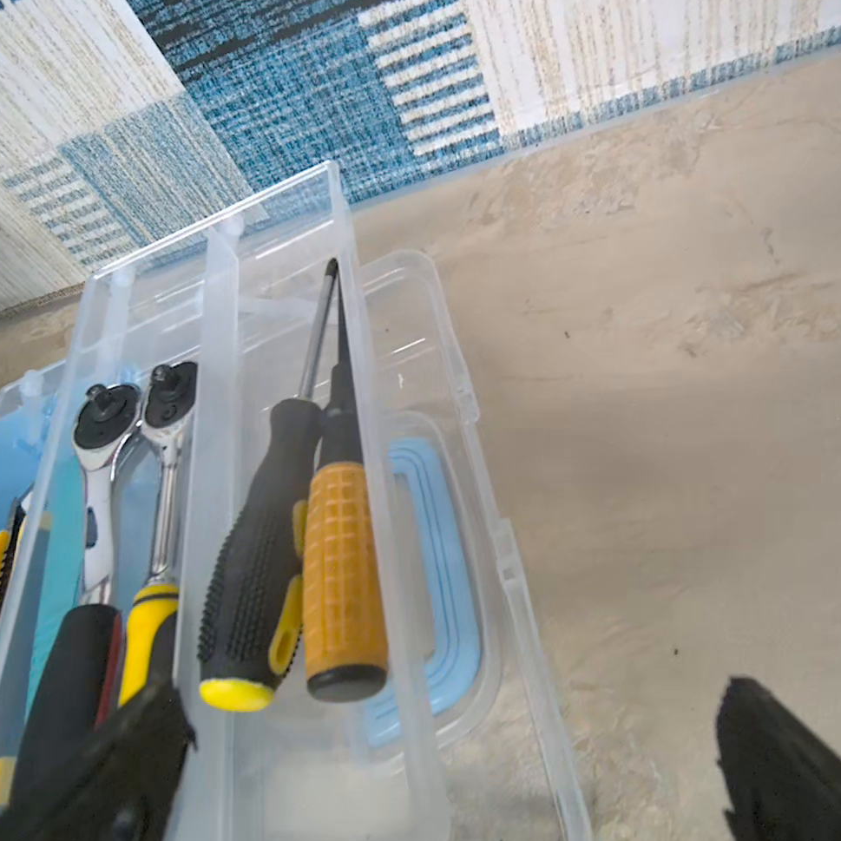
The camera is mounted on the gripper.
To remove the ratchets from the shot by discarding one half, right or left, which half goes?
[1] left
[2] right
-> 1
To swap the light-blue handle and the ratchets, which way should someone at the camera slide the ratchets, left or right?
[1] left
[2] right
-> 2
